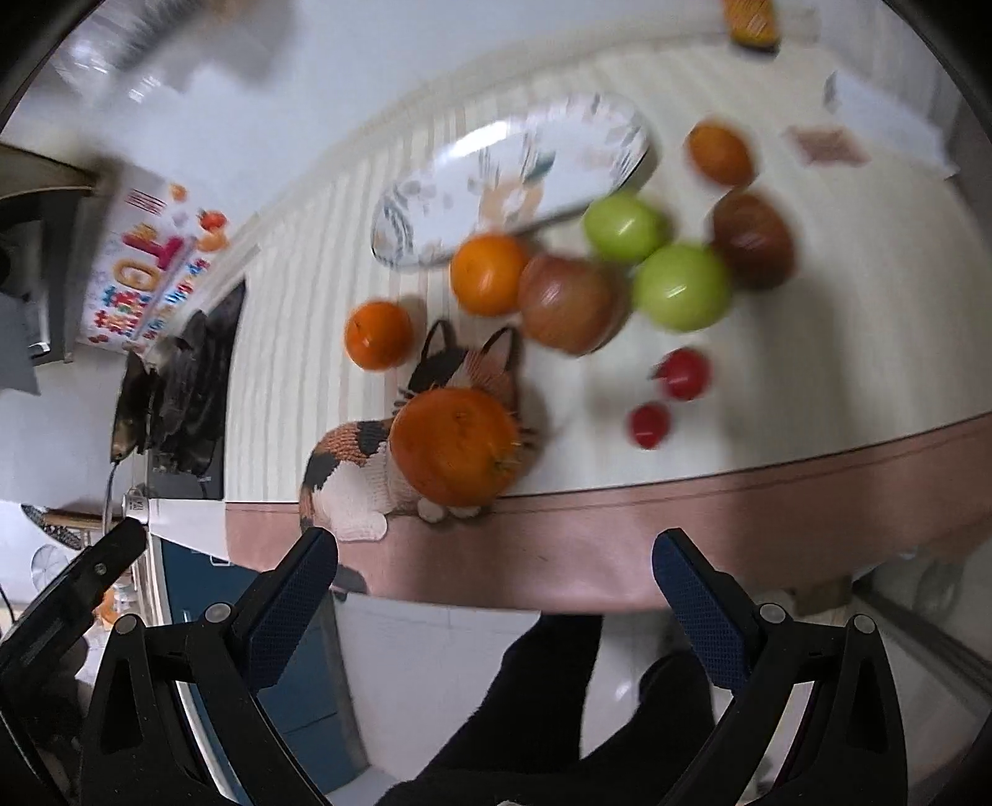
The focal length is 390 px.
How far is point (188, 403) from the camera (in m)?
0.558
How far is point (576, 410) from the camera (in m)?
0.272
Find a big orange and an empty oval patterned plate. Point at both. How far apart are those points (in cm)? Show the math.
Big orange: pixel (456, 456), depth ≈ 24.9 cm
Empty oval patterned plate: pixel (508, 174), depth ≈ 33.7 cm
Gap across the image ≈ 28.0 cm
Depth gap = 33.7 - 24.9 = 8.8 cm
Straight-line distance = √(gap across the image² + depth gap²) = √(28.0² + 8.8²) = 29.4 cm
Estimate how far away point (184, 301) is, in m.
0.670
